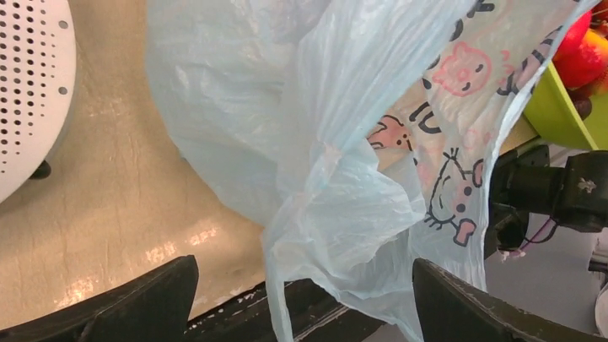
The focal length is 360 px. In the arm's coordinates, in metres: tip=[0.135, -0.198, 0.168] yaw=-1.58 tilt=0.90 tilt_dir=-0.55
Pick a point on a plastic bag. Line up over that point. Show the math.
Plastic bag: pixel (395, 214)
Spot straight below the gripper: (199, 217)
Error right in the image ~ 0.073 m
Error up in the image ~ 0.014 m
Image right, in the arm's axes = (cos(yaw), sin(yaw)) = (cos(-1.58), sin(-1.58)) = (-0.009, -1.000)
Image up, in the arm's axes = (-sin(yaw), cos(yaw)) = (1.000, -0.009)
Move = error right * image right + error up * image up = 0.073 * (-0.009, -1.000) + 0.014 * (1.000, -0.009) = (0.013, -0.073) m
New position = tip + move = (0.135, -0.198) + (0.013, -0.073) = (0.148, -0.271) m
Distance to move = sqrt(0.013**2 + (-0.073)**2) = 0.074 m
Lined up before the move (within 0.02 m)? 0.074 >= 0.02, so no
